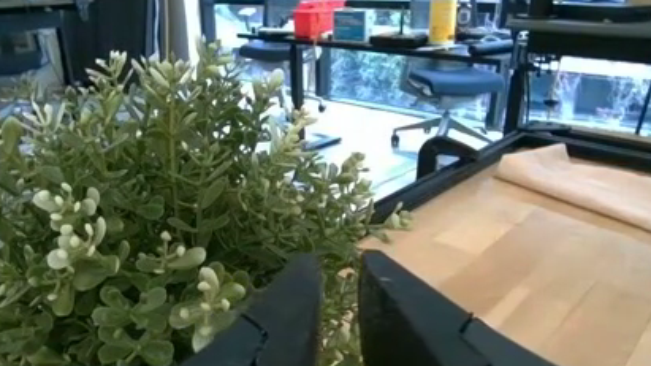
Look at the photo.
Could you estimate how far point 390,165 is from the camera? No need to be exact.
Answer:
That's 3.44 m.
Judging from the image, how far is point 390,165 from point 247,346? No need to be exact.
Answer:
I'd say 3.41 m.
the depth at point 103,179? No need to be exact.
Answer:
0.16 m from the camera.
Estimate the camera's range to point 532,10. No need to be exact.
Answer:
It's 1.18 m away.
Estimate depth: point 247,346. No need to be exact.
Answer:
About 0.07 m from the camera.
Estimate how far point 103,179 lies from point 532,10 in the physical scene. No need to be exact.
Answer:
About 1.21 m apart.
Estimate the true distance between point 268,308 and point 19,292. No need to be exact.
Answer:
Close to 0.10 m.
Give the depth of point 19,292 relative to the camera. No need to be exact.
Answer:
Maybe 0.14 m.
